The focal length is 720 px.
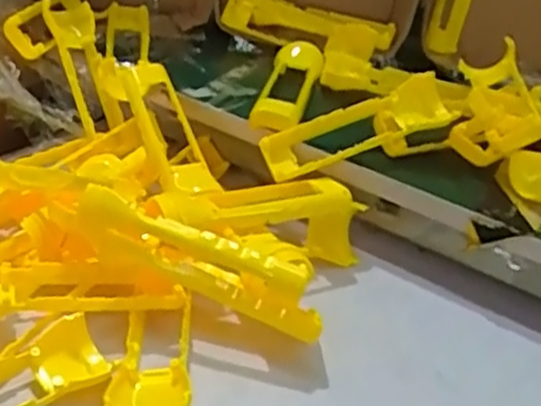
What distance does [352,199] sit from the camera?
1.985 ft

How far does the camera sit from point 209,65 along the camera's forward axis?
2.550 ft

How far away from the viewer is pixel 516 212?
0.589 m

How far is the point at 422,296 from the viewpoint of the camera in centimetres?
60.3

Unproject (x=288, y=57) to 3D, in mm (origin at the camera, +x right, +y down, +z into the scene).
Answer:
(18, -151, 748)

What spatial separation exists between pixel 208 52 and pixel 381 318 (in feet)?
1.207

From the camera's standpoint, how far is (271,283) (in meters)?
0.500

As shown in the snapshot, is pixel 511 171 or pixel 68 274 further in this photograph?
pixel 511 171

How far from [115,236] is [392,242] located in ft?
0.907

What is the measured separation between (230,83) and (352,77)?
0.411 feet

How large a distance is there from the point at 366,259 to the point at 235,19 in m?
0.340

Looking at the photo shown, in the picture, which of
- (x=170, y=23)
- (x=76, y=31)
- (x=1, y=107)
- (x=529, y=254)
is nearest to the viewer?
(x=529, y=254)

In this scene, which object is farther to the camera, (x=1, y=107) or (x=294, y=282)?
(x=1, y=107)

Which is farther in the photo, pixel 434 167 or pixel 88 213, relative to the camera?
pixel 434 167

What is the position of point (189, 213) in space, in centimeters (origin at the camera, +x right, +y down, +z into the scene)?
(-6.0, 0.8, 53.3)

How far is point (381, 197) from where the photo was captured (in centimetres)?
61.4

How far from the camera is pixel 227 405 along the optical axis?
0.472m

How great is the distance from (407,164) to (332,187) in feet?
0.297

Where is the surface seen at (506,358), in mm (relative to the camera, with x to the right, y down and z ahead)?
(173, 113, 556)

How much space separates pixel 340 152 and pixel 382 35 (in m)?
0.230

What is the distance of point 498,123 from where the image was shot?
60.9 centimetres

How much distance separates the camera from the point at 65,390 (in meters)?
0.441

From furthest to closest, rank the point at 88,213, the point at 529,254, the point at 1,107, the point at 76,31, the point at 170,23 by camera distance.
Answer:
the point at 170,23 → the point at 76,31 → the point at 1,107 → the point at 529,254 → the point at 88,213
